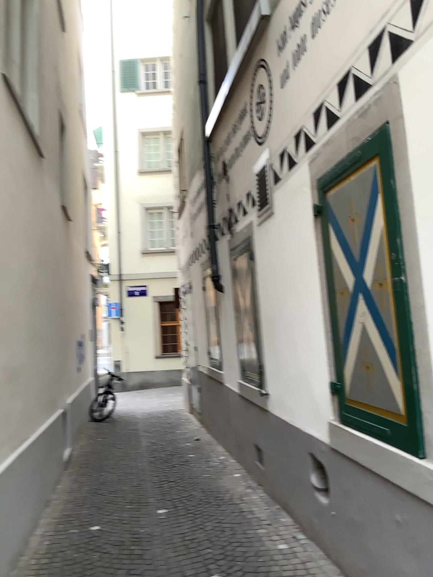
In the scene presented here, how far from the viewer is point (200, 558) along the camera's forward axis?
12.1 ft

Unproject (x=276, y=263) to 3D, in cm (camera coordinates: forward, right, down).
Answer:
(429, 49, -20)

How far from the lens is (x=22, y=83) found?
4550mm

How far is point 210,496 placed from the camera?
4974mm

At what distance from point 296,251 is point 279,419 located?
1.53 meters

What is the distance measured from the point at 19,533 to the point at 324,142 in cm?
344

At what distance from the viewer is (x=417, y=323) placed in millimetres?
2252

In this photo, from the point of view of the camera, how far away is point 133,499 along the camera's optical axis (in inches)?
195

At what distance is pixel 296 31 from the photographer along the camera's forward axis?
351 cm

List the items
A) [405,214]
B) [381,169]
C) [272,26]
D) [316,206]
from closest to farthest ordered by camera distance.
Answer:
[405,214], [381,169], [316,206], [272,26]

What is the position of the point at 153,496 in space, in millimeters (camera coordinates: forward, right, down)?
(5027, -597, 1963)

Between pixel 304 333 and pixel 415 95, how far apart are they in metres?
1.99

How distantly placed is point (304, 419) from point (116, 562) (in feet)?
5.40

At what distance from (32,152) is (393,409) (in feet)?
13.0

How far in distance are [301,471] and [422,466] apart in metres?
1.83

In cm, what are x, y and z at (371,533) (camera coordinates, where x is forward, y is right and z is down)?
(282, 81, 129)

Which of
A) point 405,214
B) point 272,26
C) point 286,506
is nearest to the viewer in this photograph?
point 405,214

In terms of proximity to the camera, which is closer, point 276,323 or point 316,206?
point 316,206

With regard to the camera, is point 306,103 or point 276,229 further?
point 276,229

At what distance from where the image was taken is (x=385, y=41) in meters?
2.34

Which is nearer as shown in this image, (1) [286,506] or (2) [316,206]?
(2) [316,206]

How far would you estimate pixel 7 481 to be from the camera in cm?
362

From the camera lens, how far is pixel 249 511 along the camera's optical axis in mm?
4515
